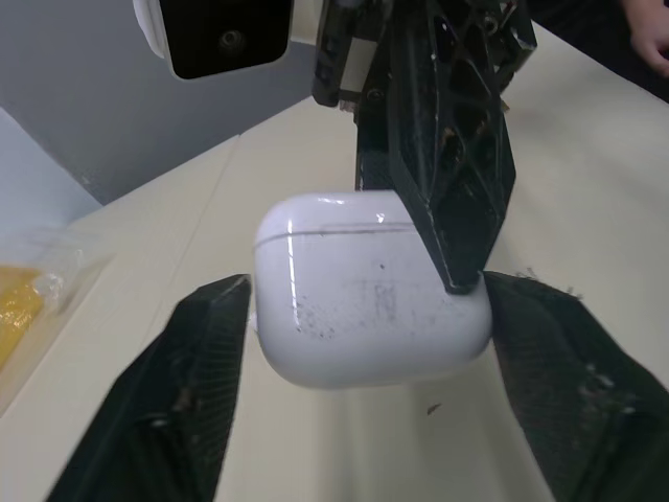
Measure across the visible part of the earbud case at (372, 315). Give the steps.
Real span ≈ 4.1 cm
Edges: (365, 192), (377, 383)
Span in the image = sqrt((377 - 365)^2 + (383 - 192)^2) = 191 px
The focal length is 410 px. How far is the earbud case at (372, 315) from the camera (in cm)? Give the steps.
Distance from the camera = focal length * real span / span in the image = 410 * 4.1 / 191 = 8.8 cm
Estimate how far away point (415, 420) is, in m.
0.166
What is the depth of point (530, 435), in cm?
7.7
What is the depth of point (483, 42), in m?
0.096
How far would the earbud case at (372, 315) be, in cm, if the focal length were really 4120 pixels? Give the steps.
Distance from the camera = focal length * real span / span in the image = 4120 * 4.1 / 191 = 88.4 cm
